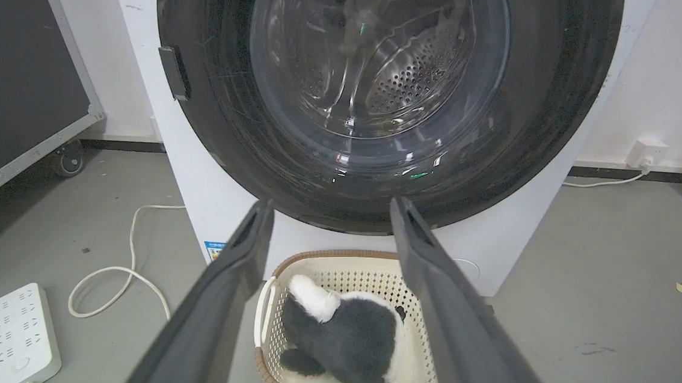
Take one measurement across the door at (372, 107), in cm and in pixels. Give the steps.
Physical size ≈ 48.0 cm
Opposite edges: (183, 107), (589, 107)
Size in the image = 589 − 183 = 406 px
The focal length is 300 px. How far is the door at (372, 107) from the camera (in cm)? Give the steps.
Depth = focal length × physical size / size in the image = 300 × 48.0 / 406 = 35.5 cm
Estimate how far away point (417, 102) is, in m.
0.42
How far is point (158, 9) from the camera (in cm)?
30.3
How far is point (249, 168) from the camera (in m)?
0.41
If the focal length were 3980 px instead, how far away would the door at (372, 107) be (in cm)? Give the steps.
Depth = focal length × physical size / size in the image = 3980 × 48.0 / 406 = 470.5 cm
